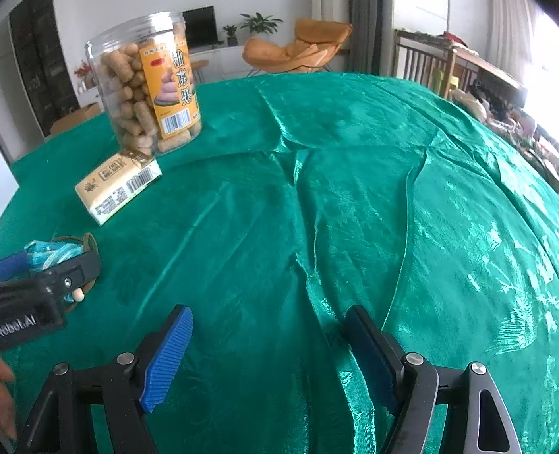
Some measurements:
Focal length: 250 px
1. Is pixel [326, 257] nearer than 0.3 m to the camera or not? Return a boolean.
true
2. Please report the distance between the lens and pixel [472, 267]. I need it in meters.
roughly 0.127 m
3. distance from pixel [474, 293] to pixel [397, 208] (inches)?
roughly 3.2 in
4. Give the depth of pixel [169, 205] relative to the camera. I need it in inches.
roughly 6.8 in
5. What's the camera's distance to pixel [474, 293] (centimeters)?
roughly 11.4 cm
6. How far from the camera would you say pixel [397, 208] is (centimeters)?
roughly 16.4 cm
